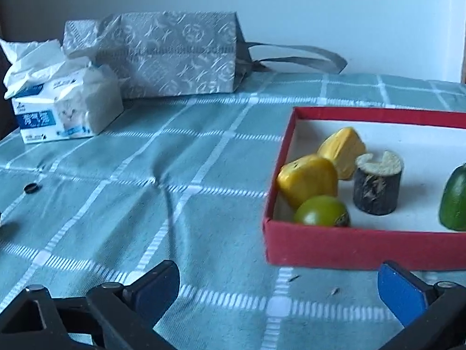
### If I add a logo on one half, which half makes it overlap the tissue pack, right or left?
left

### The arm sets a ruler down so it separates the dark cylinder at 378,182 from the tissue pack. Which side of the ruler is the dark cylinder at 378,182 on in the image, left or right?
right

### In a depth visualization where nearer surfaces are drawn brighter, which would appear brighter, the round green fruit at 322,212 or the tissue pack?
the round green fruit

### In a depth map coloured red for near and blue for far, would the round green fruit at 322,212 be redder than the tissue pack?
yes

### Treating the picture as a map oriented with north at the top, which is further south: the round green fruit at 322,212 or the tissue pack?
the round green fruit

### If you slide a card upward over the picture from the bottom, which of the tissue pack or the dark cylinder at 378,182 disappears later?
the tissue pack

